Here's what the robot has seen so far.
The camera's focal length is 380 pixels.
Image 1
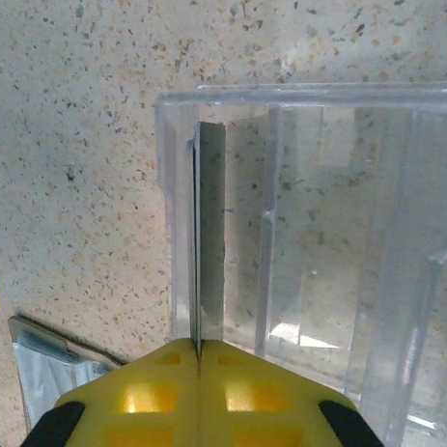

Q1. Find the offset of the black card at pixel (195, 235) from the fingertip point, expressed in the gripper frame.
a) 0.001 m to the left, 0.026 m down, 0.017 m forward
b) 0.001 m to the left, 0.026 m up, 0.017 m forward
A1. b

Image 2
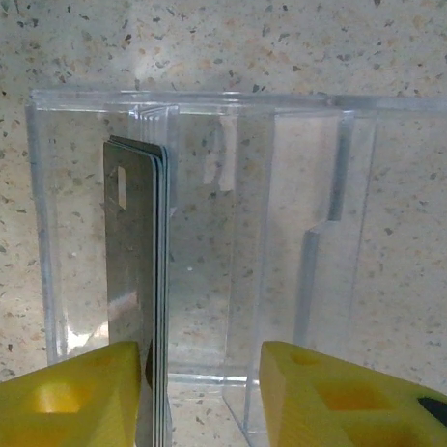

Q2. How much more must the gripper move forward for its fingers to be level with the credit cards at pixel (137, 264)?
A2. 0.011 m

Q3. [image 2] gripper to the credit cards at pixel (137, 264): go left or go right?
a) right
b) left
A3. b

